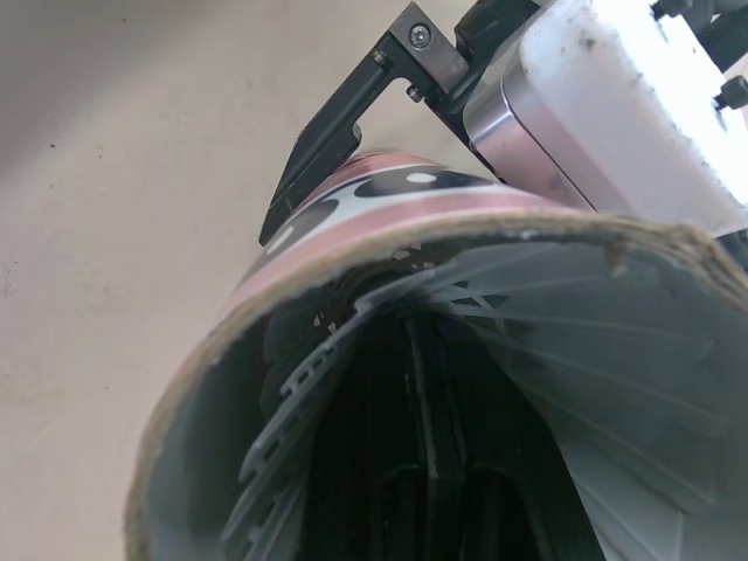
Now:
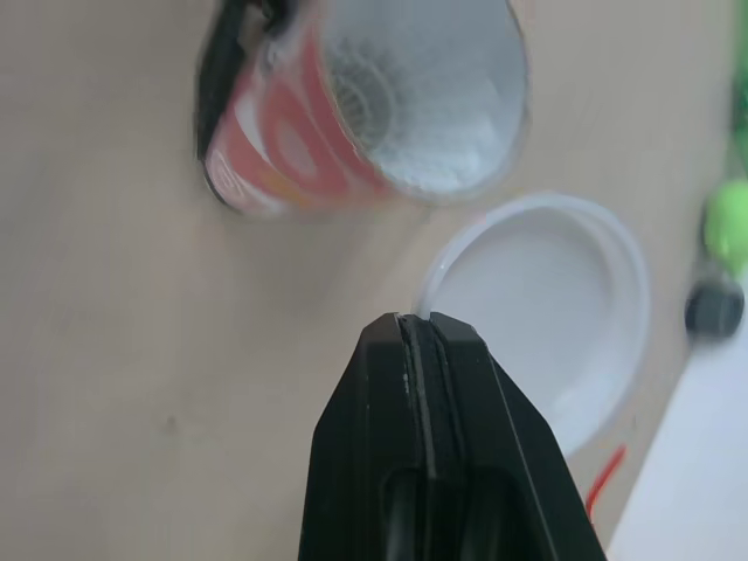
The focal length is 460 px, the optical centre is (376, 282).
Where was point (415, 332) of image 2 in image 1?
on the gripper
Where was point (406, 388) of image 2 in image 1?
on the gripper
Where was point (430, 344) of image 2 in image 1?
on the gripper
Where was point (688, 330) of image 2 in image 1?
out of view
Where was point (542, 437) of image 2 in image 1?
on the gripper
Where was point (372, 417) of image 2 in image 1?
on the gripper
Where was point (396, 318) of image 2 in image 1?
on the gripper
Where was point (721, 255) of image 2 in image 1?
out of view
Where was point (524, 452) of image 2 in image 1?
on the gripper
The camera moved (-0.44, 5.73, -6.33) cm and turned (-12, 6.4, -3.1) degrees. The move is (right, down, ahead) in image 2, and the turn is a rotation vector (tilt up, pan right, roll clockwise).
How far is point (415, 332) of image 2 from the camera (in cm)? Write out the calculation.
Match in image 1: it moves with the camera, so can't triangulate
Depth ≈ 7.8 cm
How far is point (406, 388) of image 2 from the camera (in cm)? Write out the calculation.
Match in image 1: it moves with the camera, so can't triangulate
Depth ≈ 6.6 cm
